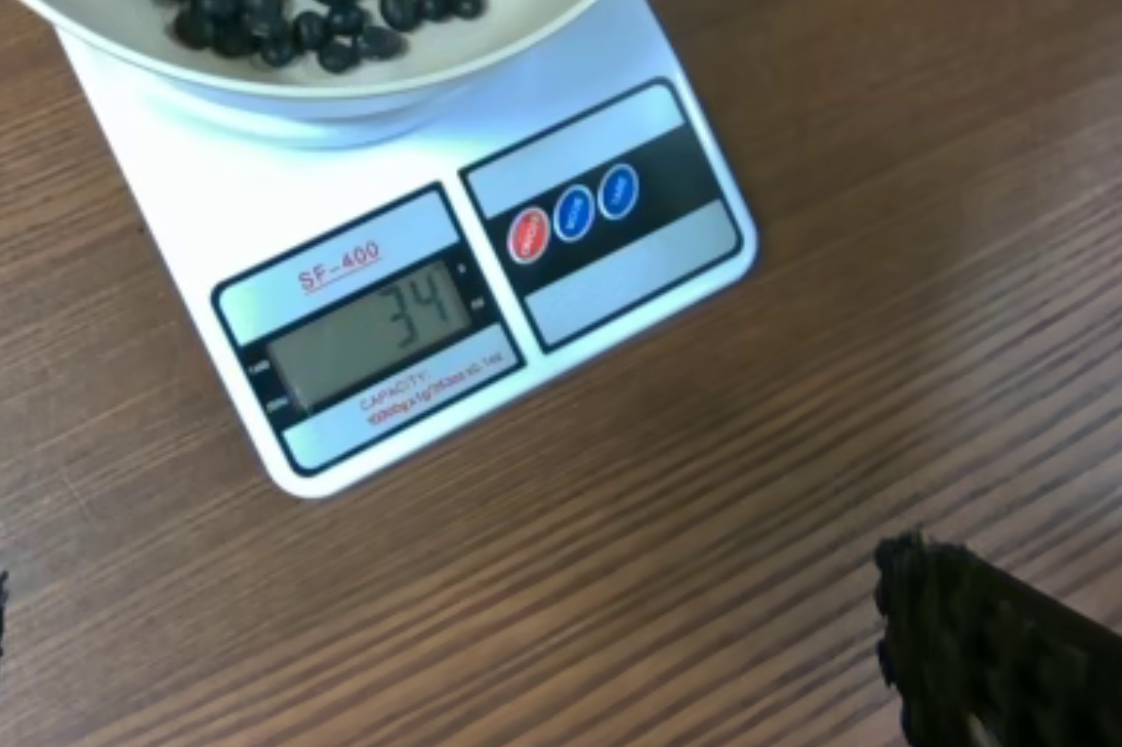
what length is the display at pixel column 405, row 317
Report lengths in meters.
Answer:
0.050 meters.
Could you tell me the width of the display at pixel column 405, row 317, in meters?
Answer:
0.020 meters.
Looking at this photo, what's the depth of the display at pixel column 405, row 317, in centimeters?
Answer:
25.4 centimeters.
